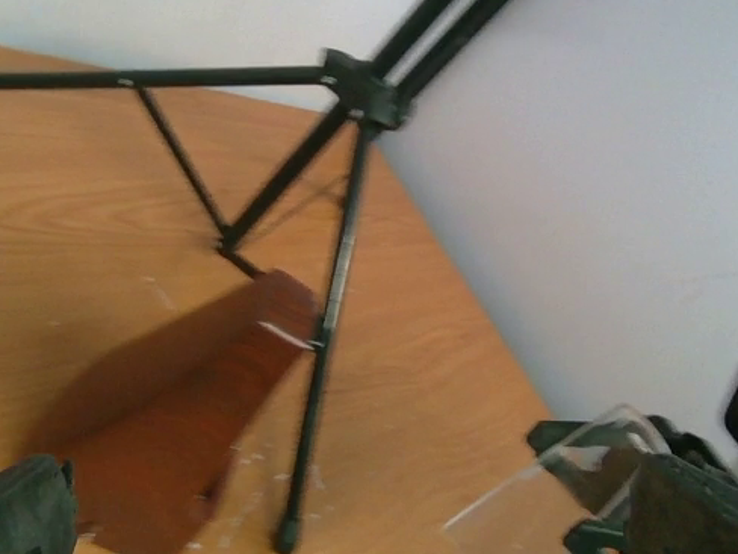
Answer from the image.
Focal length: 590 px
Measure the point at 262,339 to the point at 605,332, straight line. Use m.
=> around 0.653 metres
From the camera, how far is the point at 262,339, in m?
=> around 0.246 metres
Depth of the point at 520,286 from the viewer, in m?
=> around 0.858 metres
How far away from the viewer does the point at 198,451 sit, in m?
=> around 0.285 metres
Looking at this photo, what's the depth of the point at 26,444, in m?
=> around 0.338 metres
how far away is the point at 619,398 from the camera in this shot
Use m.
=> around 0.788 metres
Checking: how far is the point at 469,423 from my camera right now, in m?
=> around 0.653 metres
